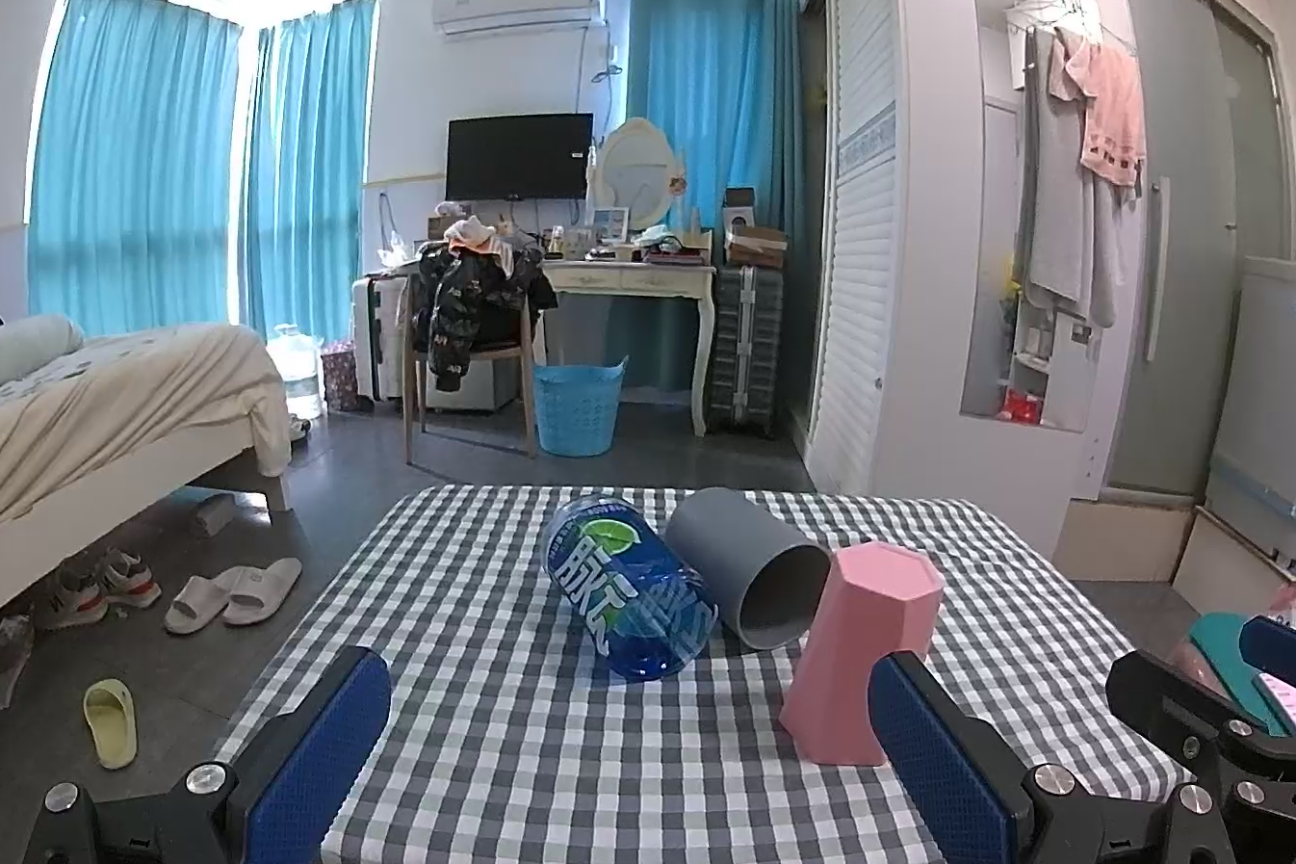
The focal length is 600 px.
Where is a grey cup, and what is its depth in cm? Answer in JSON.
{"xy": [746, 564], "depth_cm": 32.0}
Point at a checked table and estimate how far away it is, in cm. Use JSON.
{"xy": [573, 752], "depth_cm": 25.8}
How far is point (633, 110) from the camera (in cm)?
240.4
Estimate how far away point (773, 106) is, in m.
2.272
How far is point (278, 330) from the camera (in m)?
2.983
